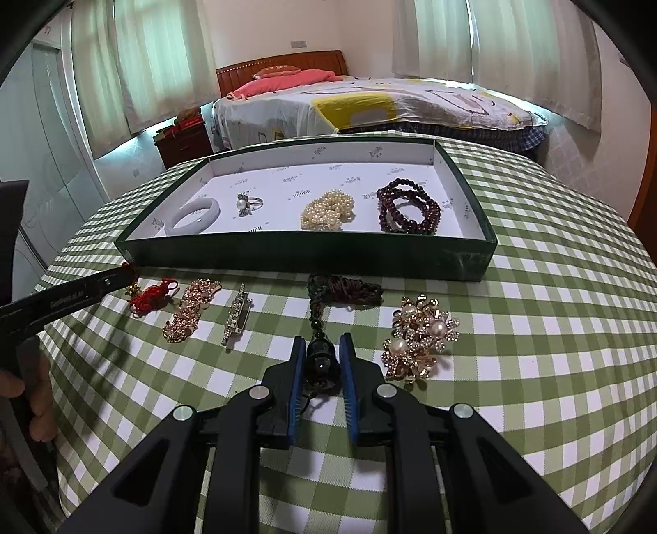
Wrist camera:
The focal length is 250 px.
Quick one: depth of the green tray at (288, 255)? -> ~15.6 cm
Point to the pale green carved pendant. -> This image doesn't seem to have a pale green carved pendant in it.
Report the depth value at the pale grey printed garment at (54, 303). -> This image doesn't seem to have a pale grey printed garment in it.
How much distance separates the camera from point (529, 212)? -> ~18.9 cm
